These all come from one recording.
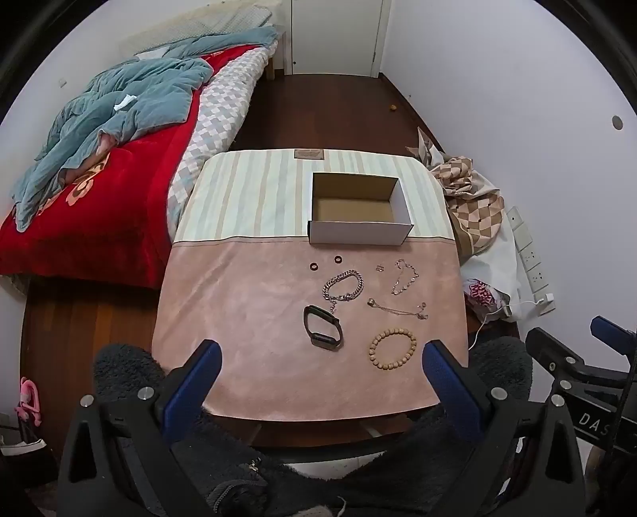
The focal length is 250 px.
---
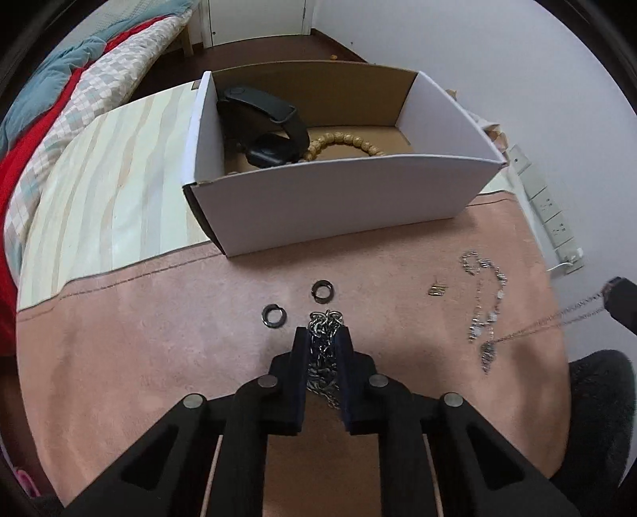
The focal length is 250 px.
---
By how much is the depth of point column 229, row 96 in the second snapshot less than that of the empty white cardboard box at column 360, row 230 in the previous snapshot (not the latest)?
289 mm.
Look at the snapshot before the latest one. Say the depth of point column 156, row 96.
531 mm.
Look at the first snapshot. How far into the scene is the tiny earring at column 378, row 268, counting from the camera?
437 mm.
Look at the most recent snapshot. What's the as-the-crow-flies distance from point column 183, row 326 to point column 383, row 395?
117 mm.
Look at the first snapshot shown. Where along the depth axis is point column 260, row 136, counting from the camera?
1303 mm.
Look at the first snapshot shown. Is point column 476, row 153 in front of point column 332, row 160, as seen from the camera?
No.
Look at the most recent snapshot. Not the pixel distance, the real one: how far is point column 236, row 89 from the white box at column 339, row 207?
117 mm.
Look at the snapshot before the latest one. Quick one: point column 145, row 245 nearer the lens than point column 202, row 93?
Yes.
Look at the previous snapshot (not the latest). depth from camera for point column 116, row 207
425 mm.
